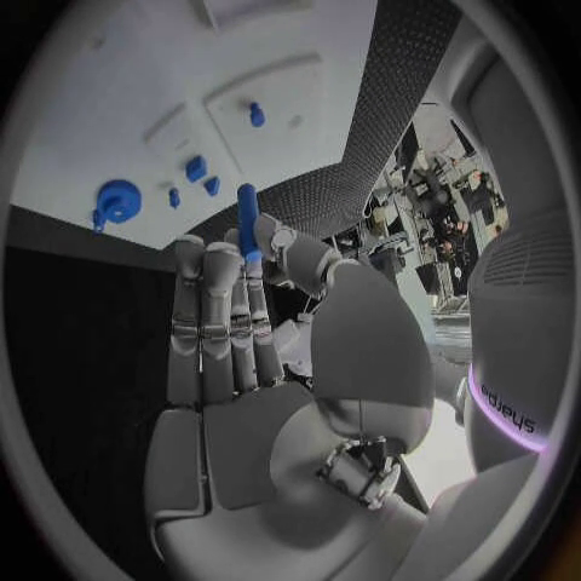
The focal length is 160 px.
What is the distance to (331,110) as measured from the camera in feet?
0.474

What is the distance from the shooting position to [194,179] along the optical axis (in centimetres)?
14.8

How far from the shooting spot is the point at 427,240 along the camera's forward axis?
177.9cm

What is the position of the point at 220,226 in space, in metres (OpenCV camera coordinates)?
(-0.142, -0.103, 0.317)

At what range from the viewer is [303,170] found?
240 mm

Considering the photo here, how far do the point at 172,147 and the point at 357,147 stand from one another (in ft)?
0.874

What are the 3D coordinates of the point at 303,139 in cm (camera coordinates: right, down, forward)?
(2.0, -15.5, 17.9)

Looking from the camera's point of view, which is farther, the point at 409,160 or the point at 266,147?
the point at 409,160

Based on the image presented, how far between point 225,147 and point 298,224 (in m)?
0.319

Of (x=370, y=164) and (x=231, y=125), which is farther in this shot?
(x=370, y=164)

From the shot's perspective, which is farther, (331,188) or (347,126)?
(331,188)

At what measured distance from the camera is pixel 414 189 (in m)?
1.720

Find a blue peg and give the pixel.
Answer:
[247,220]

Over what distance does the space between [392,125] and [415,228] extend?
304.4cm

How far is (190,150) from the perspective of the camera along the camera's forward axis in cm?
13.5

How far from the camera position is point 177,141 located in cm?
11.7

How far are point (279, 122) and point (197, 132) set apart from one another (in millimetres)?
87

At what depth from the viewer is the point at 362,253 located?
1.153 m
